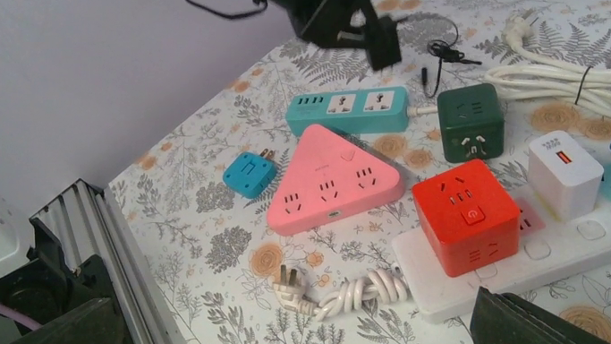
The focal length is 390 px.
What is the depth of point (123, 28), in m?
0.60
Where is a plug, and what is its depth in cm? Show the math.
Location: (564, 173)
Opposite edges: (531, 142), (594, 206)
Size in the image = √((594 − 531)² + (206 − 142)²) = 90 px
Actual size ≈ 6.6 cm
Depth = focal length × actual size ÷ size in the image = 390 × 6.6 ÷ 90 = 28.6 cm
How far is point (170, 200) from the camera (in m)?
0.56
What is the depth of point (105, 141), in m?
0.67
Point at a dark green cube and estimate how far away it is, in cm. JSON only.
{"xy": [470, 115], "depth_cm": 37.0}
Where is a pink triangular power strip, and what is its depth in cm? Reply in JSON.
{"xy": [338, 183], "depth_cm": 41.3}
